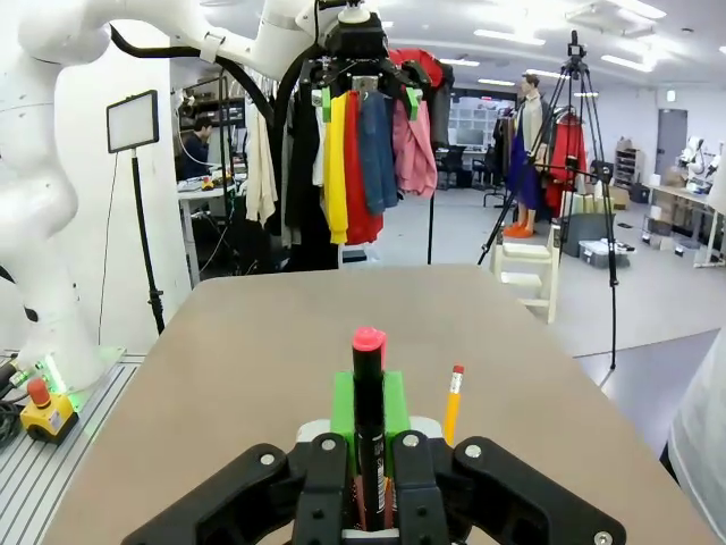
The distance from the camera to the spot at [419, 310] is 2 ft.
The distance from the camera to the spot at [553, 33] is 14 ft.
The camera sees the spot at [61, 91] at a depth of 3 ft.
The real-world distance between the spot at [61, 91] and the spot at [553, 33] is approximately 17 ft.
